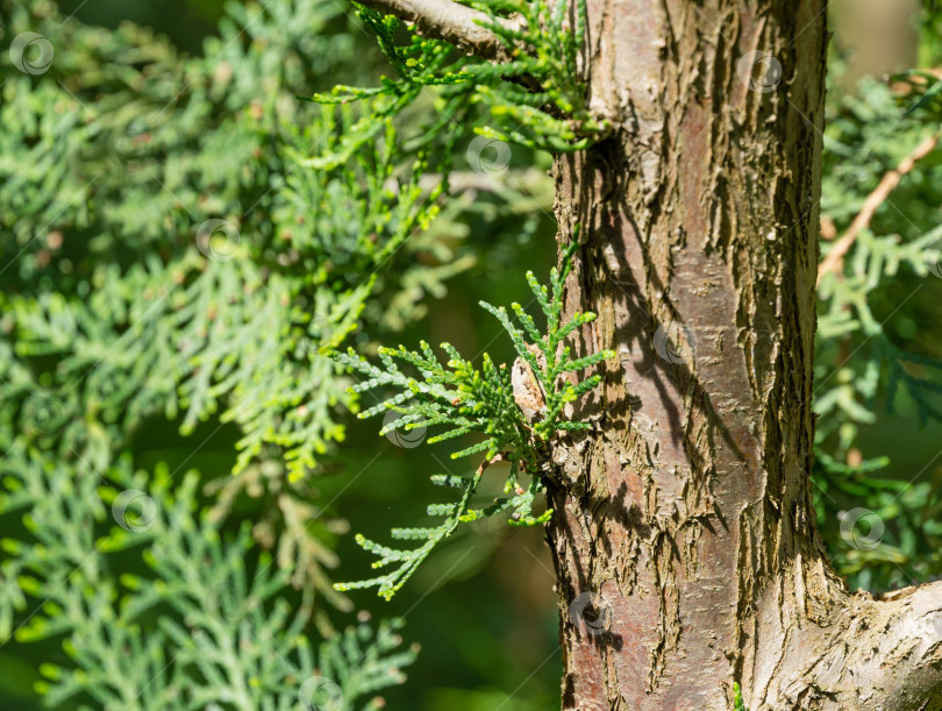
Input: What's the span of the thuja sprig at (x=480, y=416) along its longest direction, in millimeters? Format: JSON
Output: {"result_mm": 115}
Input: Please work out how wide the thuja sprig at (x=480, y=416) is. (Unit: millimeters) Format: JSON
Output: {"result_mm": 66}
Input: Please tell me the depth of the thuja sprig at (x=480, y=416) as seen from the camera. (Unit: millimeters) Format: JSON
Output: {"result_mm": 364}
